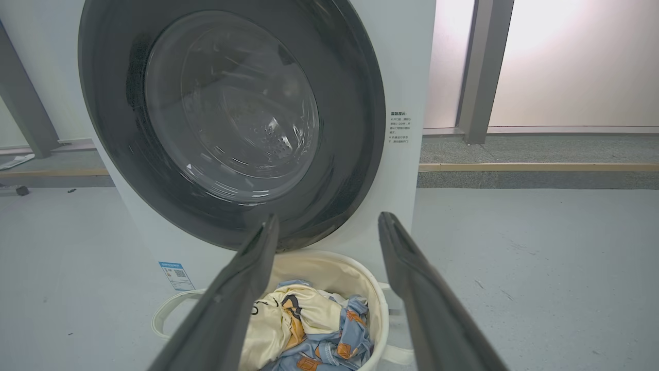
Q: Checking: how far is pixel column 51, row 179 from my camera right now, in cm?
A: 135.6 cm
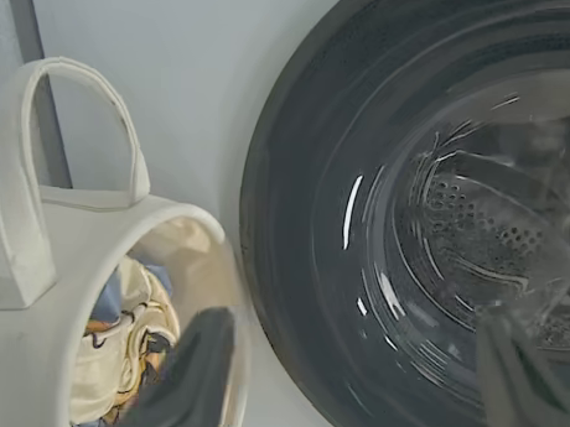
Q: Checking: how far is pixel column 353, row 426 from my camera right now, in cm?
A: 55.6 cm
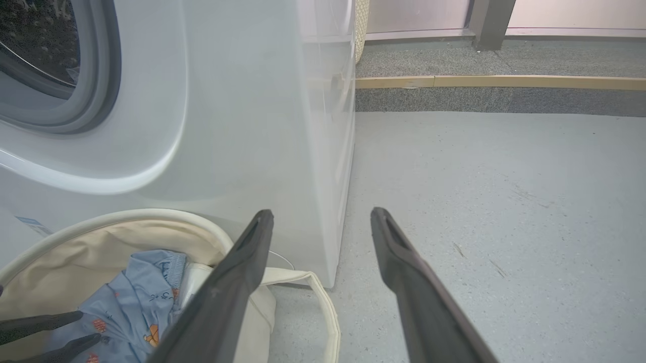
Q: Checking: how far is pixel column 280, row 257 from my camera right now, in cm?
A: 34.5 cm
